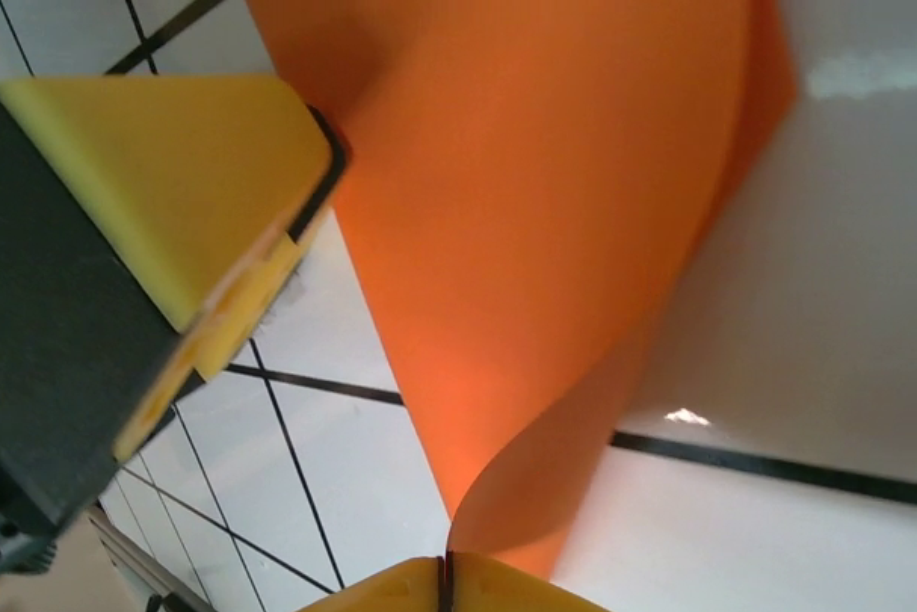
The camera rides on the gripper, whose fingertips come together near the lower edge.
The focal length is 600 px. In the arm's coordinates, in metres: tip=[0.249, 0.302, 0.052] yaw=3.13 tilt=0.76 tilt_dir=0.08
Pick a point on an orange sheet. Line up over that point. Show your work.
Orange sheet: pixel (552, 150)
Where the gripper would land: (585, 464)
Gap right in the picture: about -0.012 m
Gap up in the picture: about 0.059 m
Picture right, in the arm's axes = (cos(yaw), sin(yaw)) = (cos(3.13), sin(3.13)) = (-1.000, 0.012)
Picture up, in the arm's axes = (-sin(yaw), cos(yaw)) = (-0.012, -1.000)
Move = gap right * picture right + gap up * picture up = -0.012 * (-1.000, 0.012) + 0.059 * (-0.012, -1.000) = (0.011, -0.059) m
Target = tip + move = (0.249, 0.302) + (0.011, -0.059) = (0.260, 0.243) m
Length of the move = sqrt(0.011^2 + (-0.059)^2) = 0.060 m
Lined up already (within 0.02 m)? 0.060 >= 0.02, so no
